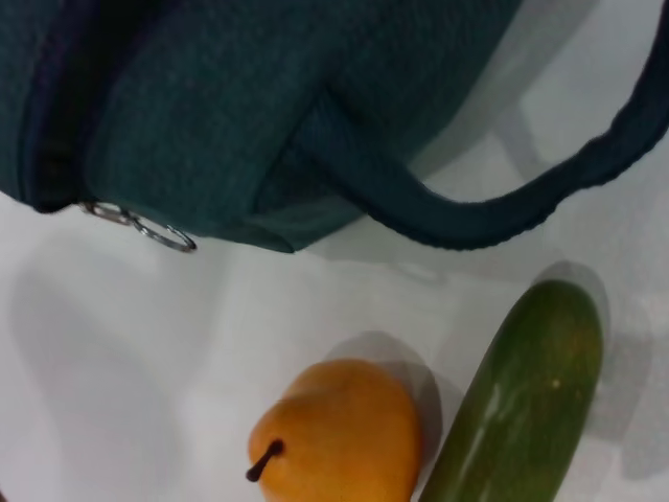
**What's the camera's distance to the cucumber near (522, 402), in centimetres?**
Somewhere near 22.6 cm.

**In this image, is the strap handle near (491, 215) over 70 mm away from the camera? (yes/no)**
Yes

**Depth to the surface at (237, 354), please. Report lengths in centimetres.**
32.0 cm from the camera.

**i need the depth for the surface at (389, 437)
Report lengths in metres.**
I'd estimate 0.238 m.

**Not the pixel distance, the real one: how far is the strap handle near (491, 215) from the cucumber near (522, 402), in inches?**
Best guess: 3.3 in.

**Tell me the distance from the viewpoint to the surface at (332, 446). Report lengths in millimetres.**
Close to 225 mm.

